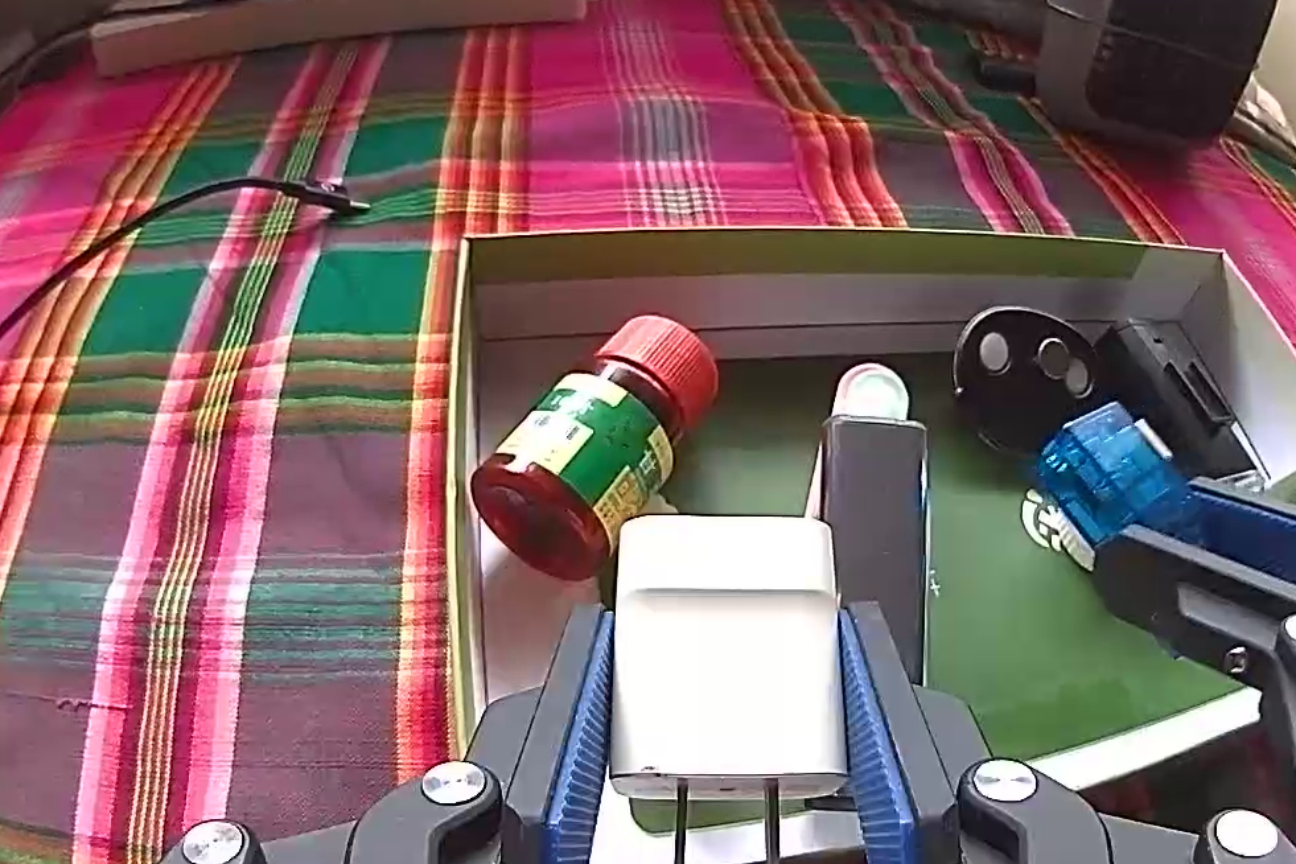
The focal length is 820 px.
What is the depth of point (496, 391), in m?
0.20
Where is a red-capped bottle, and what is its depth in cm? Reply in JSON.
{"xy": [591, 452], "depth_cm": 15.4}
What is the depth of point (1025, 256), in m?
0.22
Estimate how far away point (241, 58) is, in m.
0.31
